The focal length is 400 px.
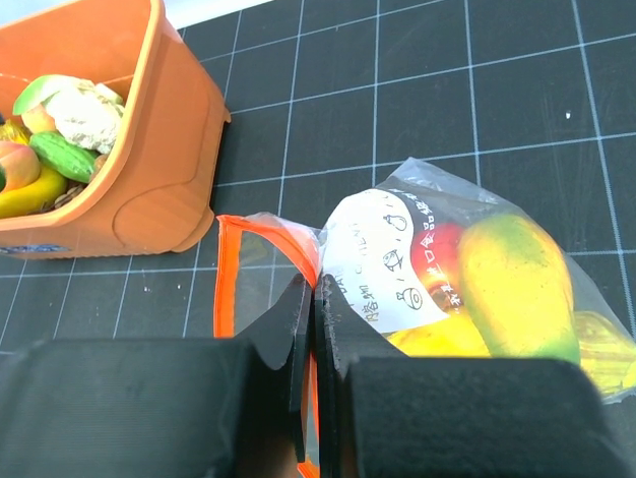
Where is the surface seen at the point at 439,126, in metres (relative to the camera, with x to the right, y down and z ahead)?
(0.127, -0.118, 0.414)

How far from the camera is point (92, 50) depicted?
493 millimetres

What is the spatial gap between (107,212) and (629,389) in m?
0.44

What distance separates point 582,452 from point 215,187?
49.7cm

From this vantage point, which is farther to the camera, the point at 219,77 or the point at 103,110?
the point at 219,77

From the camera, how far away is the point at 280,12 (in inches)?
22.12

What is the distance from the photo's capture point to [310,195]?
44.4 cm

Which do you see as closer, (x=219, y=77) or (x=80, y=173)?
(x=80, y=173)

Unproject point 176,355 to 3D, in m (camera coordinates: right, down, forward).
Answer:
(-0.013, 0.011, 0.036)

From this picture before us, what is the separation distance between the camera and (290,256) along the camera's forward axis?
0.439 ft

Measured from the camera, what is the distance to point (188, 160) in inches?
16.63

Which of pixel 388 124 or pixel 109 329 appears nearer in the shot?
pixel 388 124

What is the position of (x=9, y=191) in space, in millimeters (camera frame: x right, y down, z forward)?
(-377, -58, 484)

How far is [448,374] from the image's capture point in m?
0.03

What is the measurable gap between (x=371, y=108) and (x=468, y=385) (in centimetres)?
45.1

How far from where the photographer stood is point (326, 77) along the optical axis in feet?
1.61

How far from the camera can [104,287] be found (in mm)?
512

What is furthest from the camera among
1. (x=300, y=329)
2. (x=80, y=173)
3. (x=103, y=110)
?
(x=80, y=173)

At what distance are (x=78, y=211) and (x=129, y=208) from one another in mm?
48

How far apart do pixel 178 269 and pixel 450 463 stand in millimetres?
482

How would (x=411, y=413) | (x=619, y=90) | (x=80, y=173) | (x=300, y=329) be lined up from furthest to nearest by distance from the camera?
(x=80, y=173) → (x=619, y=90) → (x=300, y=329) → (x=411, y=413)

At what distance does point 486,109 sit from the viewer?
0.40 meters

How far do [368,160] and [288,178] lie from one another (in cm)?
9.6
